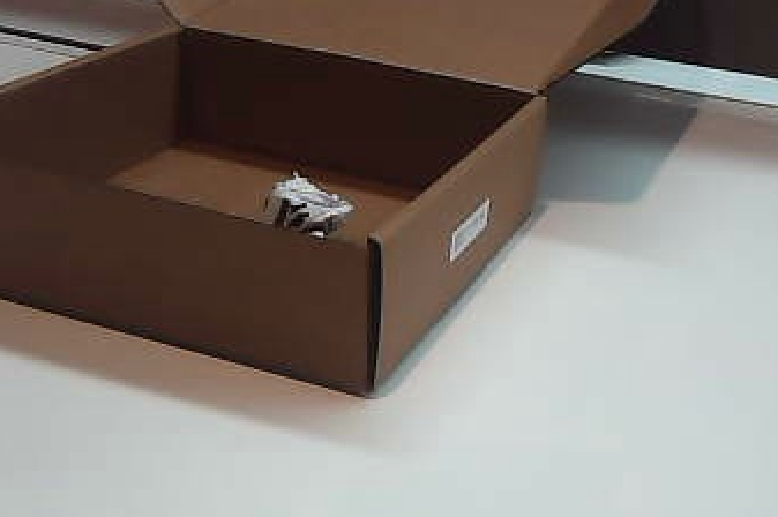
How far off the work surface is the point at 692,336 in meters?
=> 0.000 metres.
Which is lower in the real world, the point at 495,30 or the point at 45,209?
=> The point at 45,209.
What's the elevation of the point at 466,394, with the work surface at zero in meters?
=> 0.000 metres.
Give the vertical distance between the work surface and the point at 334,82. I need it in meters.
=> 0.049 metres.
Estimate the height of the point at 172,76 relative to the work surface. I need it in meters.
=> 0.038 metres.
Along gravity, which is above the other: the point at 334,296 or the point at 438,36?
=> The point at 438,36.
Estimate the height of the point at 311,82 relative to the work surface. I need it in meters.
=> 0.046 metres.
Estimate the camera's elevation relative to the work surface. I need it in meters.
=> 0.220 metres.
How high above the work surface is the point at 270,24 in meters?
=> 0.060 metres.
